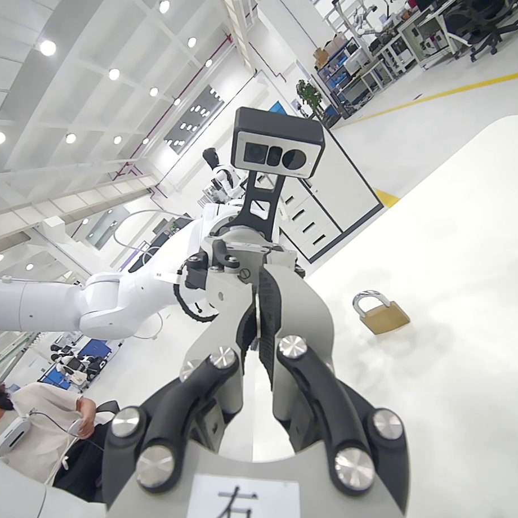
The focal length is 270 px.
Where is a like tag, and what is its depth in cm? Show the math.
Position in the image: (241, 516)
Opposite edges: (188, 507), (300, 517)
Size in pixels = √((300 - 188)² + (517 - 507)²) = 112 px
Real size ≈ 2.2 cm
Depth = focal length × real size / size in pixels = 270 × 2.2 / 112 = 5.3 cm
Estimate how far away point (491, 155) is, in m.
0.380
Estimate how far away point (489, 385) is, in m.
0.200
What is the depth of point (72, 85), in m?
3.607
